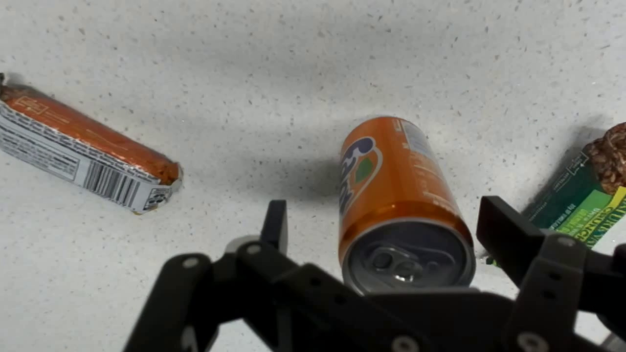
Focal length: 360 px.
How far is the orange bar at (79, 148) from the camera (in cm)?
23.5
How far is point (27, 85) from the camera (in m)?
0.227
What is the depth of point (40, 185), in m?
0.261
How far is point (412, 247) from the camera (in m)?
0.146
